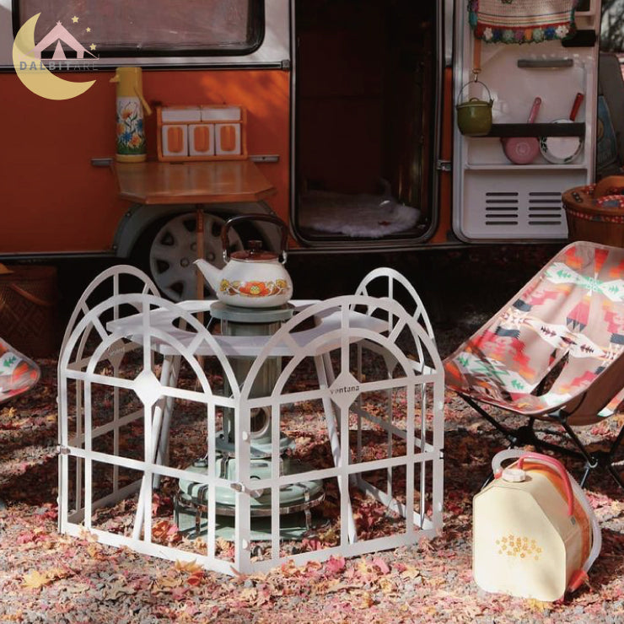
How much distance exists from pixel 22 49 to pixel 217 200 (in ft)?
5.33

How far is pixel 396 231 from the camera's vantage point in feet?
21.3

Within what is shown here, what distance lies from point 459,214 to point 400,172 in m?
1.33

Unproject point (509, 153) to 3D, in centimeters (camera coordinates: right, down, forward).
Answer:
(110, -88, 621)

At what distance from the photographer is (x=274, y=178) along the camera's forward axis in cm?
618

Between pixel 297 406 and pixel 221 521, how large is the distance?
145 centimetres

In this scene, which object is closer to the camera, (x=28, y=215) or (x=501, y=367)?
(x=501, y=367)

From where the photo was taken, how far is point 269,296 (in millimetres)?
3688

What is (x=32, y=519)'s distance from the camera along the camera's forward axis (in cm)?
394

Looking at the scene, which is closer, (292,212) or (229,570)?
(229,570)

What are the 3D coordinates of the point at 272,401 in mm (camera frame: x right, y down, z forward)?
(-118, 270, 3365)

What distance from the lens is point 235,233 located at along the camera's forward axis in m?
6.18

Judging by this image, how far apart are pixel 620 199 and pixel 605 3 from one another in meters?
8.09

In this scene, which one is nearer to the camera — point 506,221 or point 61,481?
point 61,481

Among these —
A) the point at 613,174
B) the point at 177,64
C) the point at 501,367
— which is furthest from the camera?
the point at 613,174

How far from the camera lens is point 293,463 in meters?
3.94

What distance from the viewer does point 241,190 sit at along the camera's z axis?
5.11 metres

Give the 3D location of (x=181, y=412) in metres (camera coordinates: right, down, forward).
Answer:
(-0.60, 0.46, 5.16)

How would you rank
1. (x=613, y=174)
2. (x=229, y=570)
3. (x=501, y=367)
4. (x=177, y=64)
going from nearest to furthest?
(x=229, y=570) < (x=501, y=367) < (x=177, y=64) < (x=613, y=174)

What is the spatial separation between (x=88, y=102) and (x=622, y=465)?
3346mm

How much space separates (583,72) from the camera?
6184mm

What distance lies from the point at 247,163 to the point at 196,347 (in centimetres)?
275

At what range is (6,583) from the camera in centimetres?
344
